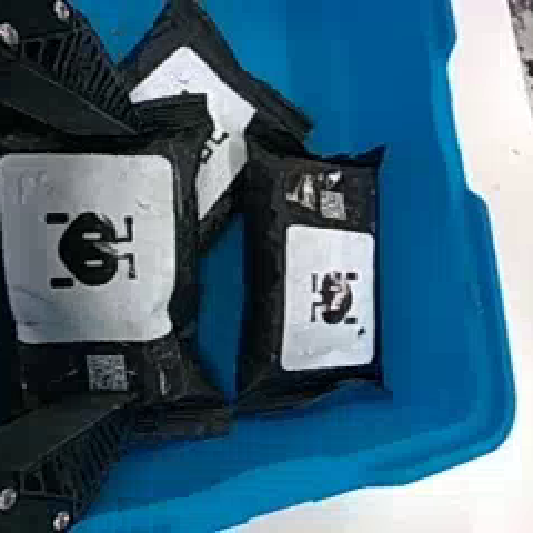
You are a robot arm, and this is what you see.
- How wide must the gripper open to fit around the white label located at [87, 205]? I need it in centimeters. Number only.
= 5.7
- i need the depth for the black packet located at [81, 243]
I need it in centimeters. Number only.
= 16.6
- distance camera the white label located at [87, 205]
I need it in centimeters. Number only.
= 16.5
